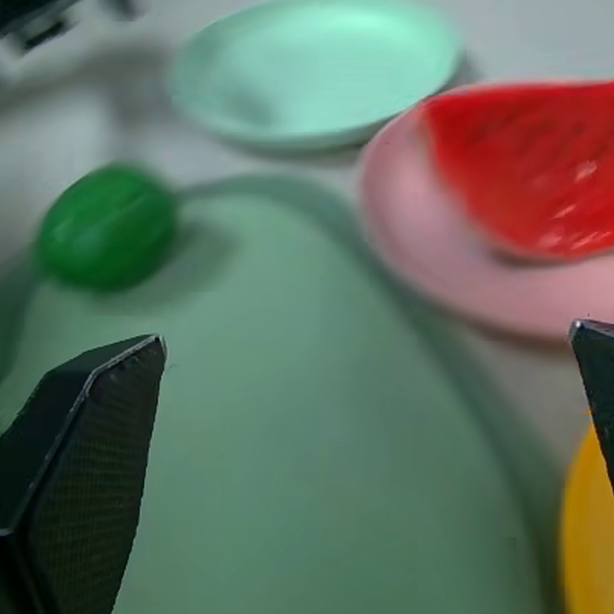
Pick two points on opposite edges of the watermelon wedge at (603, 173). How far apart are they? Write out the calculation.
True size ≈ 7.3 cm
Edge pixels: (594, 83), (612, 247)
Size in the image = √((612 - 594)² + (247 - 83)²) = 165 px
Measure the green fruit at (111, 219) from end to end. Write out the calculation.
True size ≈ 6.0 cm
Edge pixels: (83, 287), (133, 170)
Size in the image = √((133 - 83)² + (287 - 170)²) = 127 px
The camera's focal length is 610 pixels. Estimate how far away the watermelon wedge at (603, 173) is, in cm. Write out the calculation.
Distance = focal length · true size / size in the image = 610 · 7.3 / 165 = 27.0 cm
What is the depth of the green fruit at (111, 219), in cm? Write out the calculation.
Distance = focal length · true size / size in the image = 610 · 6.0 / 127 = 28.8 cm
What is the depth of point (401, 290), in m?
0.281
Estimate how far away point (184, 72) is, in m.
0.417
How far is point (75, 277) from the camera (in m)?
0.266
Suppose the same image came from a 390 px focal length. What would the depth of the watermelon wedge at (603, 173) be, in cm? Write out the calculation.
Distance = focal length · true size / size in the image = 390 · 7.3 / 165 = 17.3 cm
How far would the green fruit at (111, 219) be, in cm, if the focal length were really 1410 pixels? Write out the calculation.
Distance = focal length · true size / size in the image = 1410 · 6.0 / 127 = 66.6 cm
